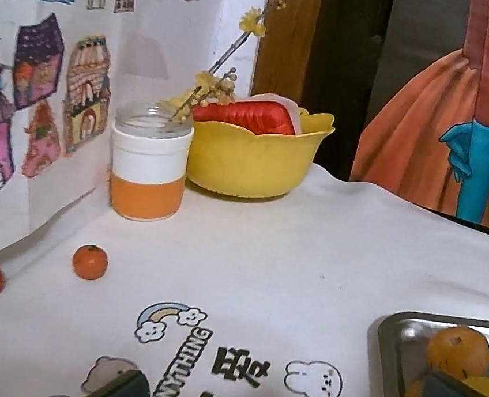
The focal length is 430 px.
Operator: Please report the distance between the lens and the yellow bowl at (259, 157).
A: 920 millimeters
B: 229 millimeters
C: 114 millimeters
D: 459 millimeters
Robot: D
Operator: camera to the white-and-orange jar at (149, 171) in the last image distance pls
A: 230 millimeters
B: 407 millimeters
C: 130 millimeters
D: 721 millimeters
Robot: B
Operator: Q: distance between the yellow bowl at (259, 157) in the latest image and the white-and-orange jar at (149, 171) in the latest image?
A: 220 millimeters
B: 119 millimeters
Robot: B
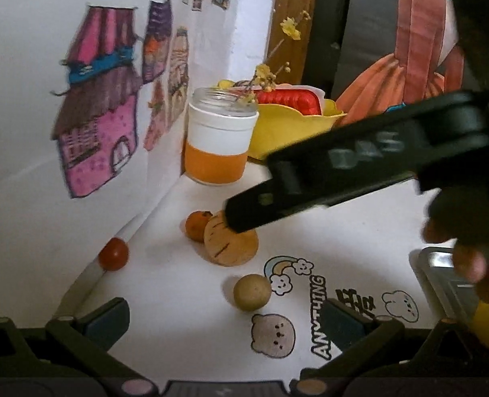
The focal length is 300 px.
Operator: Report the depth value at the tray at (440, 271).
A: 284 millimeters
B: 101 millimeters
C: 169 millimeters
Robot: A
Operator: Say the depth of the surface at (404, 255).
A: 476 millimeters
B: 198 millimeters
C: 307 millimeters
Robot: C
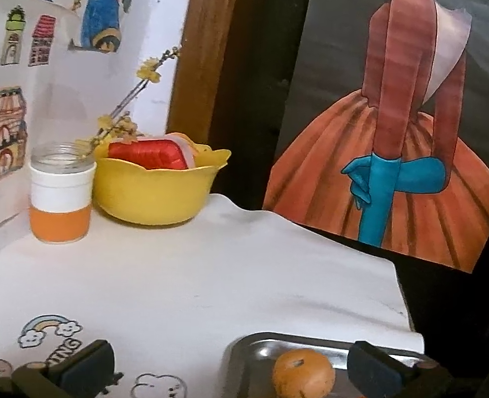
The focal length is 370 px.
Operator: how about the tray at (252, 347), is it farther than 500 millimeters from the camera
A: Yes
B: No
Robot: B
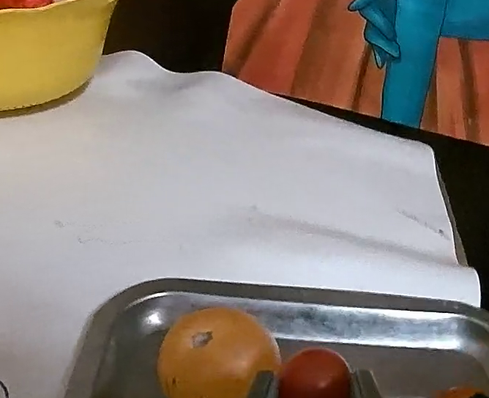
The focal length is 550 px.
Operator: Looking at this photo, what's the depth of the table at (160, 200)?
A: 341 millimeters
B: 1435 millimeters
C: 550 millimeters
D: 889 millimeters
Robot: A
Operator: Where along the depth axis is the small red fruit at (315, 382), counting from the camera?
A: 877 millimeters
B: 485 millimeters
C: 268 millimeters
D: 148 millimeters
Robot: D
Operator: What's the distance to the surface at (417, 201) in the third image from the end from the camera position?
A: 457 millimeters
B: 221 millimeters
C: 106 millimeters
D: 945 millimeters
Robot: A
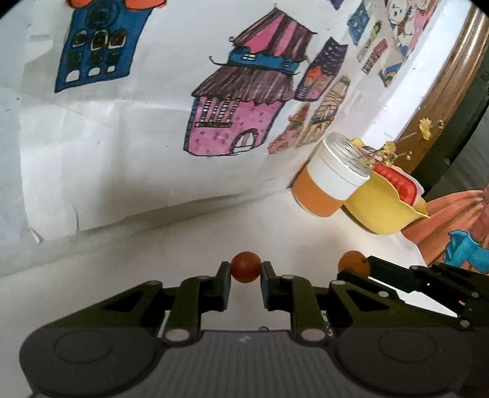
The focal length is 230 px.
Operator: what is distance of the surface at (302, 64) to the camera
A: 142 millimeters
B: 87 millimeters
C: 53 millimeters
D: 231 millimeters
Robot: A
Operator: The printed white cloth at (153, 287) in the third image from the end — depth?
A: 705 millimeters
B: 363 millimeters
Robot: B
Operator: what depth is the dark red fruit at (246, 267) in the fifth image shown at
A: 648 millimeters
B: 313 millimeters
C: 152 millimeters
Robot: C
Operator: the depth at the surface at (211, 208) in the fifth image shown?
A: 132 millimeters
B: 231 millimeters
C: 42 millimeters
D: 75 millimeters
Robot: B
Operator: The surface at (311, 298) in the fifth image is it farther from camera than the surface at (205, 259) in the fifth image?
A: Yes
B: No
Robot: B
